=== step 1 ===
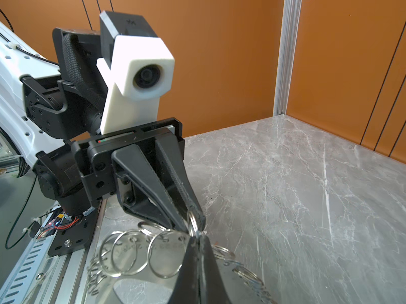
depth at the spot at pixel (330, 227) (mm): 310
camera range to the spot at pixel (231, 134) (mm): 649
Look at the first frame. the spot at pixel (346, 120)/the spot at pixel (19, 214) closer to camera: spot at pixel (19, 214)
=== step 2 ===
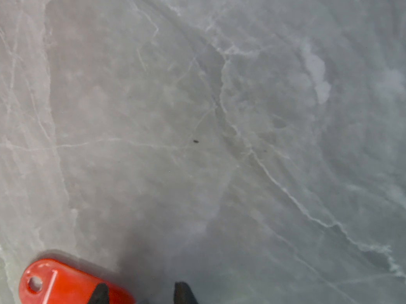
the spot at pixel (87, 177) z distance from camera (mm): 100
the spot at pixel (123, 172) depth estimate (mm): 103
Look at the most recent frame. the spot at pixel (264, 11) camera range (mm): 120
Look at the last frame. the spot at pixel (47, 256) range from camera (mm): 95
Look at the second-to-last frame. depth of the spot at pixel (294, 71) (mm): 705
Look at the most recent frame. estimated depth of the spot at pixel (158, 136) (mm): 107
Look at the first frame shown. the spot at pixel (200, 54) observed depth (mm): 609
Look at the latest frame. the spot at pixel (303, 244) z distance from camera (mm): 118
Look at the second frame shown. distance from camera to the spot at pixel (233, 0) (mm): 117
